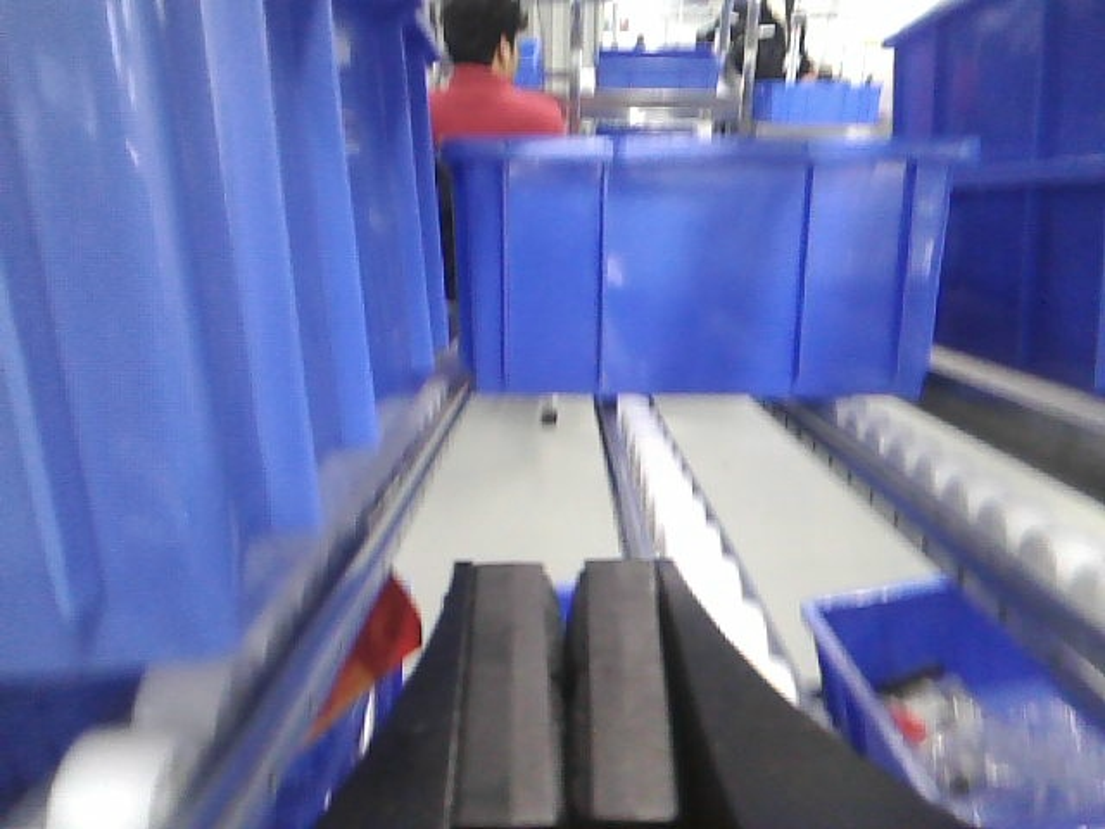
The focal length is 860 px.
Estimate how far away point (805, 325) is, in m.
0.591
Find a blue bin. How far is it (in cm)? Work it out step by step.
Pixel: (634, 263)
Opposite edges: (458, 261), (936, 270)
Apparent span = √((936 - 458)² + (270 - 261)²) = 478 px
Actual span ≈ 32.6 cm
Depth = focal length × actual span / apparent span = 860 × 32.6 / 478 = 58.7 cm
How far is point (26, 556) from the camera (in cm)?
20.1
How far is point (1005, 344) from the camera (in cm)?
71.3
